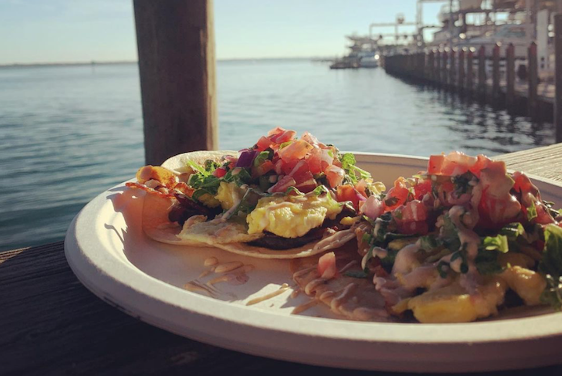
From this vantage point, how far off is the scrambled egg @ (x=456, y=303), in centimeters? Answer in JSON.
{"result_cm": 33.4}
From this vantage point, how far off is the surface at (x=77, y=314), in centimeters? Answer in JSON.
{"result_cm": 36.6}
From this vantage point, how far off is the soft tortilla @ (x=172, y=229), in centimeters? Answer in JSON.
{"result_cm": 46.8}
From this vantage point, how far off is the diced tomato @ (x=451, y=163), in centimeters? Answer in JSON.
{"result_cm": 37.8}
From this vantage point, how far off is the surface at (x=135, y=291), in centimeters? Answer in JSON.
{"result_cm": 32.7}
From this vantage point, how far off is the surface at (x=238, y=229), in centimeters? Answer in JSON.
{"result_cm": 44.4}
